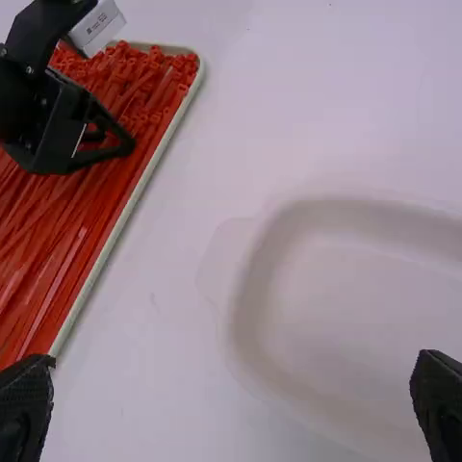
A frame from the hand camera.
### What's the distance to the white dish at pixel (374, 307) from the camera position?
Looks like 25.1 cm.

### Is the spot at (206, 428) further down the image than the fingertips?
Yep.

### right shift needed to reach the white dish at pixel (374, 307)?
Yep

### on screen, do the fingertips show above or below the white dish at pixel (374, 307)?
The fingertips appear below the white dish at pixel (374, 307) in the picture.

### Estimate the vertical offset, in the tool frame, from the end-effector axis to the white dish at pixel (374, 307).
It's 8.0 cm down.

